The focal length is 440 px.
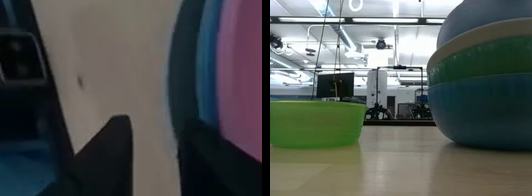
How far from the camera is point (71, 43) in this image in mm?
343

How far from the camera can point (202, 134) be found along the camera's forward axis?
0.093 meters

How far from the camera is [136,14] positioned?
31.0cm

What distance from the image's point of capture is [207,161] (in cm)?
8.1

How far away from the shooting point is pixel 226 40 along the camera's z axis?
113 mm

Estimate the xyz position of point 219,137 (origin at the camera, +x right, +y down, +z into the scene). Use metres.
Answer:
(0.018, 0.008, 0.092)

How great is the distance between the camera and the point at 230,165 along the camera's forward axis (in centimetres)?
7.8

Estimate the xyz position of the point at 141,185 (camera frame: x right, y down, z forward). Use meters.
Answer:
(0.007, 0.061, 0.312)

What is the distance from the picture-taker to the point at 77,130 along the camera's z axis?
1.114ft

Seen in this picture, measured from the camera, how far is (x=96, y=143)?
8.9 centimetres

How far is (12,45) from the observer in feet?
1.120

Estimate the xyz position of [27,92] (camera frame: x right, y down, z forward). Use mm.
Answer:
(-83, -5, 347)
